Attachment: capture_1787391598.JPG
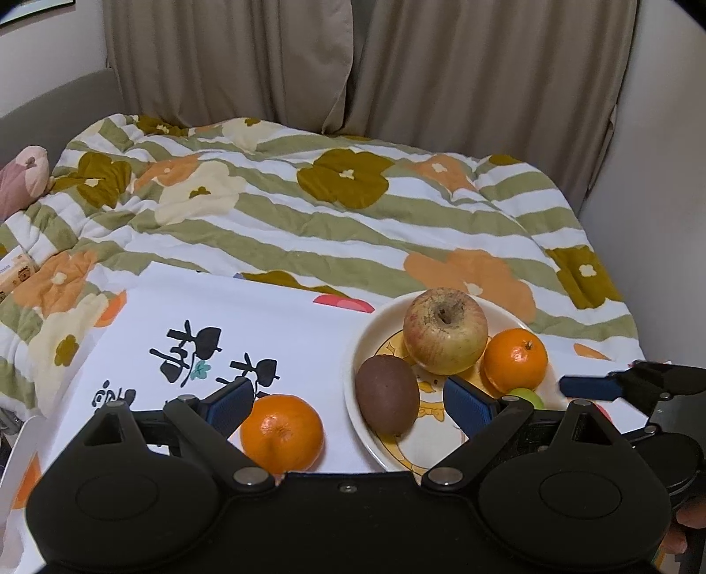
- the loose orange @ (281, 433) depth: 20.1 cm.
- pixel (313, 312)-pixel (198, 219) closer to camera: Pixel (313, 312).
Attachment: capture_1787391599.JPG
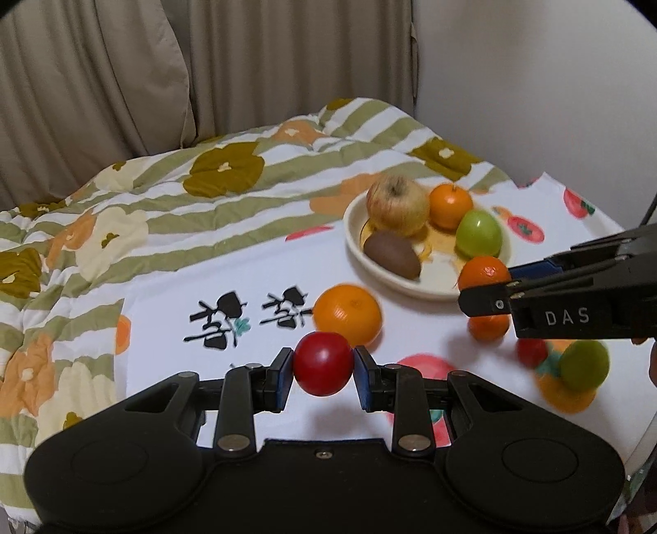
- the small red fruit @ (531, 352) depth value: 23.6 cm.
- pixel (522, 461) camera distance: 4.7 cm.
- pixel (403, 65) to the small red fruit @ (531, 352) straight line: 141.6 cm.
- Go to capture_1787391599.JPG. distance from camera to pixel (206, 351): 27.0 cm.
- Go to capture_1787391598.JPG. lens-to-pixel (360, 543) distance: 4.4 cm.
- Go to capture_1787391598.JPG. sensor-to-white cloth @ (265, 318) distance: 31.8 cm.
